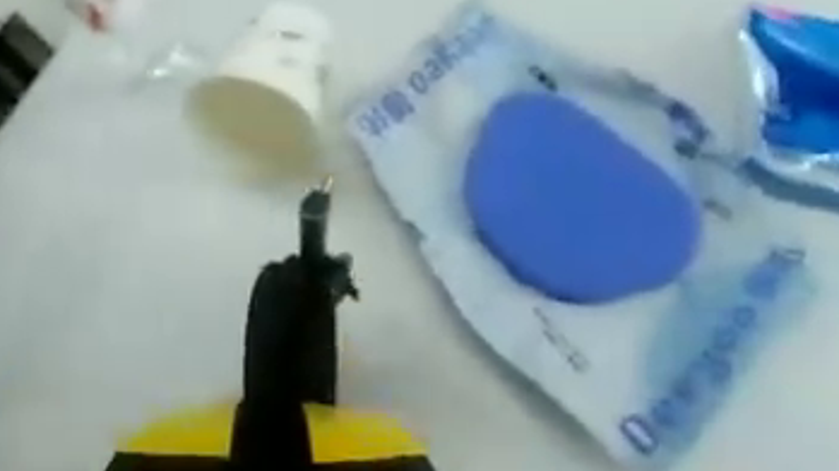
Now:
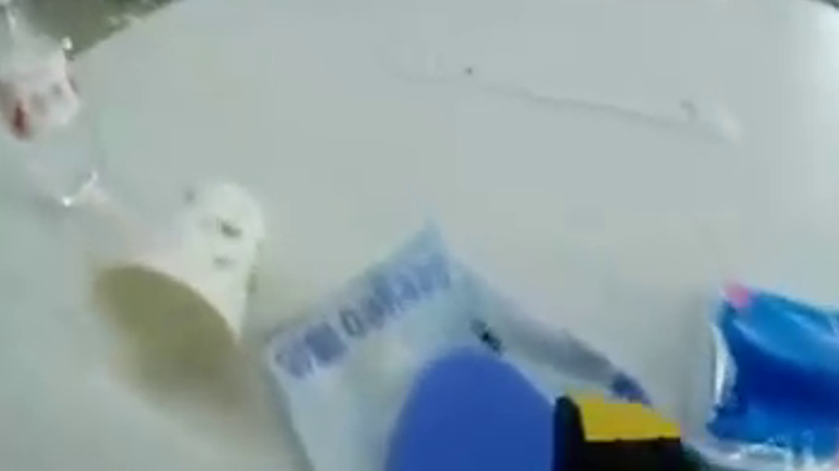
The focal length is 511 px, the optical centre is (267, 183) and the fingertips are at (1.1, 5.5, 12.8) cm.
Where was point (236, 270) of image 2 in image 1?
[304, 67]
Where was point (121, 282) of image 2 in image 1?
[206, 96]
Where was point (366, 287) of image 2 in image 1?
[426, 51]
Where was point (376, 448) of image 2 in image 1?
[452, 183]
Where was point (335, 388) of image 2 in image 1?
[410, 138]
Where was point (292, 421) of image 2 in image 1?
[375, 173]
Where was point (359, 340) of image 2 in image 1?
[426, 96]
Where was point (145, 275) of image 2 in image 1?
[223, 83]
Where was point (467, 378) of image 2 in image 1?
[529, 116]
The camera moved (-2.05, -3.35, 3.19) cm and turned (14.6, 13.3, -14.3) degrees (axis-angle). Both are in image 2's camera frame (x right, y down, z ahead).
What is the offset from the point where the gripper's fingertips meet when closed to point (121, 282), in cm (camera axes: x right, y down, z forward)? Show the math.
Same point in image 1: (206, 96)
Lens distortion: small
Corrected for the turn = (206, 96) rotated by (-14.6, -13.3, 14.3) degrees = (91, 197)
Shift in y = 197 - 282 = -85 px
Pixels from centre = 197 - 183 = 14 px
Depth = (focal length * move down - pixels from centre * move ahead) / shift = (511 * (-3.35) - 14 * 3.19) / (-85) = (-1711.85 - 44.66) / (-85) = -1756.51 / (-85) = 20.7 cm
Right of the camera ≈ -6.2 cm
Down from the camera ≈ 4.2 cm
Offset = (right, down, depth) - fingertips = (-6.2, 4.2, 20.7) - (1.1, 5.5, 12.8) = (-7.3, -1.3, 7.9) cm
Would the fingertips close on that exact spot? no
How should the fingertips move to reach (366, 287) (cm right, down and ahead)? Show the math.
Same point in image 1: (426, 51)
Lens distortion: too large to triangulate
Estimated depth ≈ 21.7 cm
Right of the camera ≈ 4.3 cm
Down from the camera ≈ 4.6 cm
Offset = (right, down, depth) - fingertips = (4.3, 4.6, 21.7) - (1.1, 5.5, 12.8) = (3.2, -0.9, 8.9) cm
Would the fingertips close on that exact spot? no
